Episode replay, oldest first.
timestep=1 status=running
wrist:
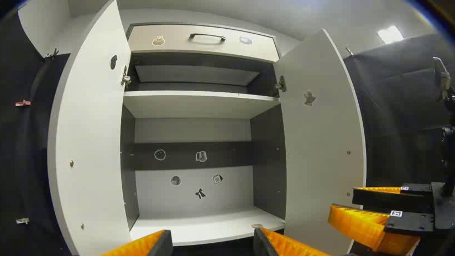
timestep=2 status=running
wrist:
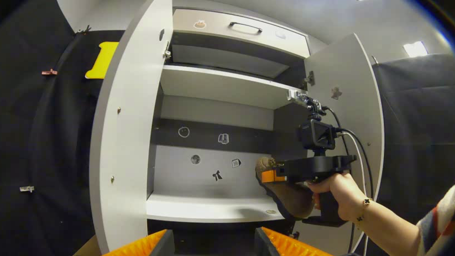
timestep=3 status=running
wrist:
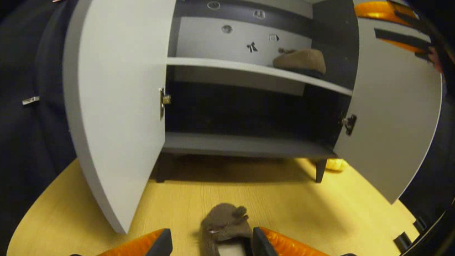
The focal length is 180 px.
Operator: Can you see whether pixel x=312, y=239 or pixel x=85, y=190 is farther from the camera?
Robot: pixel x=85, y=190
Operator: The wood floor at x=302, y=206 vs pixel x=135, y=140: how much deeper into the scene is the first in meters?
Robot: It's 0.17 m deeper.
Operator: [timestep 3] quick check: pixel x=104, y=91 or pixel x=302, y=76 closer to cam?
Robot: Pixel x=104, y=91 is closest.
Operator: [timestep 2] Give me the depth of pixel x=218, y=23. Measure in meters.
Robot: I'd say 0.53 m.
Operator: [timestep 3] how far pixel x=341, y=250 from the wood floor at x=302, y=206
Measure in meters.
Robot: Around 0.17 m.
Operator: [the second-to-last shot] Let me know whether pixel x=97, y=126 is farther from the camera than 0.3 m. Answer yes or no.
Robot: no
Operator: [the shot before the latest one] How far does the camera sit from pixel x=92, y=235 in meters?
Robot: I'd estimate 0.62 m.
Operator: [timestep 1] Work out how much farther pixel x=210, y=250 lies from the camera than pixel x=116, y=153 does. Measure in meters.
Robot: It's 0.19 m farther away.
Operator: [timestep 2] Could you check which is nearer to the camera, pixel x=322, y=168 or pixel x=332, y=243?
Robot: Pixel x=322, y=168, it seems.
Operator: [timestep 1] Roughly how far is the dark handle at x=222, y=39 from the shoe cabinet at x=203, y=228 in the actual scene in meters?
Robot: Best guess: 0.73 m.
